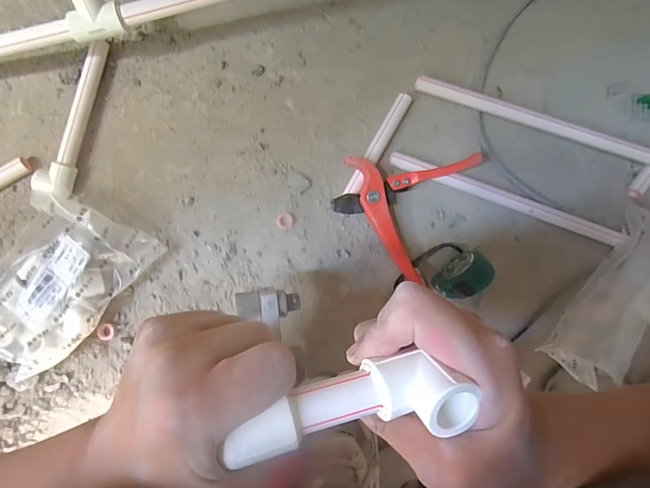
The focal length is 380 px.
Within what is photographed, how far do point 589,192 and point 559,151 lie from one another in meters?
0.076

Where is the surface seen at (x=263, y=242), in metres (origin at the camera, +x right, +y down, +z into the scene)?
(-0.085, -0.002, 0.502)

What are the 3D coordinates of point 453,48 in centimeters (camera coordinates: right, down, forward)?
(17.9, -27.6, 55.4)

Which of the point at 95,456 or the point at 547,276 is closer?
the point at 95,456

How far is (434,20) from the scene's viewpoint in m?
0.543

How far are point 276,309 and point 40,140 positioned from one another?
36.8cm

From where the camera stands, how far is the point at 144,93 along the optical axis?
0.466 meters

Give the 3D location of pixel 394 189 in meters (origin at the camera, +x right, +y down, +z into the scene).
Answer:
(0.090, -0.072, 0.509)

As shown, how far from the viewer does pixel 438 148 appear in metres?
0.550

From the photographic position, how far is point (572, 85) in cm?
59.5

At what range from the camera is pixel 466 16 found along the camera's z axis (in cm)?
55.0

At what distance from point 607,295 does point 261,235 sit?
46.2 cm

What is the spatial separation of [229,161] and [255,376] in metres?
0.389

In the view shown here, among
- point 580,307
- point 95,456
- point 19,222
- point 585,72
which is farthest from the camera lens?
point 585,72

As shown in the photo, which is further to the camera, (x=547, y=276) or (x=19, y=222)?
(x=547, y=276)

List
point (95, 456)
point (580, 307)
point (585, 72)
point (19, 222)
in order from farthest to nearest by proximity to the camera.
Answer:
point (585, 72), point (580, 307), point (19, 222), point (95, 456)

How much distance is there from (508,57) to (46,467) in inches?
26.78

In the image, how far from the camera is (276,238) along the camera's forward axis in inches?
19.88

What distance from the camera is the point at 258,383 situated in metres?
0.153

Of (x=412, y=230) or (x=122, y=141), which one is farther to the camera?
(x=412, y=230)

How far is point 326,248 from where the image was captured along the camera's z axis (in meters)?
0.515

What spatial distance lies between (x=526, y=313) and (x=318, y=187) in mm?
346

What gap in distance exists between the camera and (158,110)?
47.1 cm
